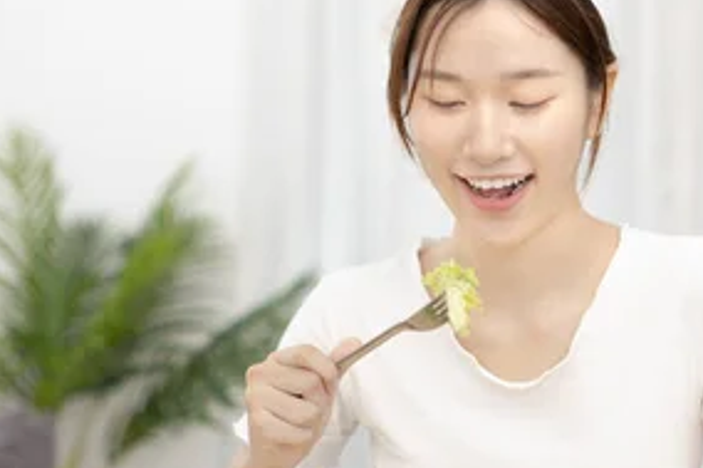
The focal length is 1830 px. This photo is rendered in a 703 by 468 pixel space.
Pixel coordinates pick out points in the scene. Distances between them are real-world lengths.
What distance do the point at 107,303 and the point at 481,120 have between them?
2.37 metres

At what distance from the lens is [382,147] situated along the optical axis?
4241mm

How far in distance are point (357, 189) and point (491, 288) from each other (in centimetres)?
232

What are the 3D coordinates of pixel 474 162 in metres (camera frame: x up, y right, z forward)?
(0.07, 0.11, 1.71)

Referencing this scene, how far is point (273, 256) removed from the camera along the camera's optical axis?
168 inches

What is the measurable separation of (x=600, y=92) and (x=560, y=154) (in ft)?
0.40

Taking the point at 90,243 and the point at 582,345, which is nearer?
the point at 582,345

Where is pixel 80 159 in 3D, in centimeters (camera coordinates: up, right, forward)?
(17, -64, 439)

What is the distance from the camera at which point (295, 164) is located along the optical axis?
14.0 feet

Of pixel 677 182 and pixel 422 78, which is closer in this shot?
pixel 422 78

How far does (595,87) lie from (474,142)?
19cm

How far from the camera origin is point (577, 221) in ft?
6.43

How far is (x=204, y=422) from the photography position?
4.03 meters

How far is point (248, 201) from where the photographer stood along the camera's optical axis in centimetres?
427

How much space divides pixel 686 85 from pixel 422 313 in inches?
104

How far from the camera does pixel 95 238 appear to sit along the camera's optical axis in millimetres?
4215

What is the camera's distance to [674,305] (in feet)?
6.26

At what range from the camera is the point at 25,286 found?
4108 millimetres

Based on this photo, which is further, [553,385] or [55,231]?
[55,231]

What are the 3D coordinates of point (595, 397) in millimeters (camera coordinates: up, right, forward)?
(-169, 251, 1870)

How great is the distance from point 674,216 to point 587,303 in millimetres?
2287
